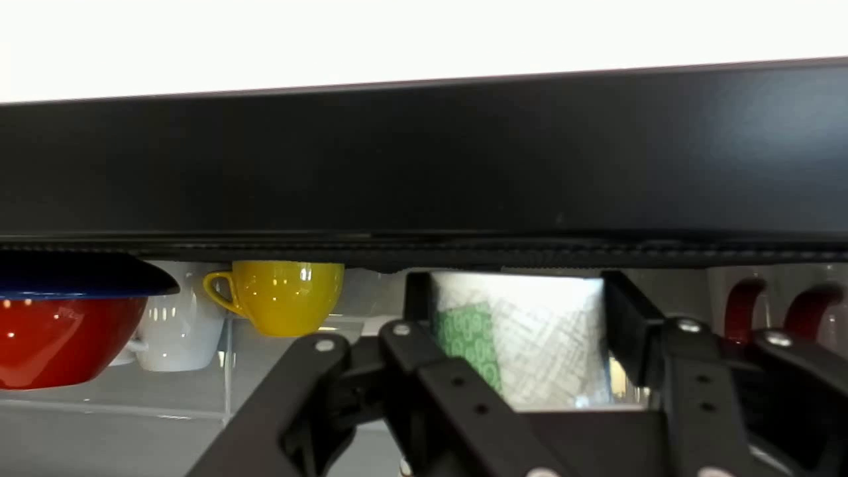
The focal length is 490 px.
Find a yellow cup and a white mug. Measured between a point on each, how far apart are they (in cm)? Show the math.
Yellow cup: pixel (283, 292), depth ~ 40.9 cm
White mug: pixel (172, 345), depth ~ 44.1 cm
Gap across the image ~ 12.2 cm
Depth gap = 44.1 - 40.9 = 3.2 cm
Distance = sqrt(gap across the image**2 + depth gap**2) = sqrt(12.2**2 + 3.2**2) = 12.6 cm
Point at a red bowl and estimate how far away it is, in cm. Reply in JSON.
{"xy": [63, 335], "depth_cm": 25.5}
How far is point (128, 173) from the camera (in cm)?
16.7
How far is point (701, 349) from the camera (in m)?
0.111
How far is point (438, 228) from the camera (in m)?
0.150
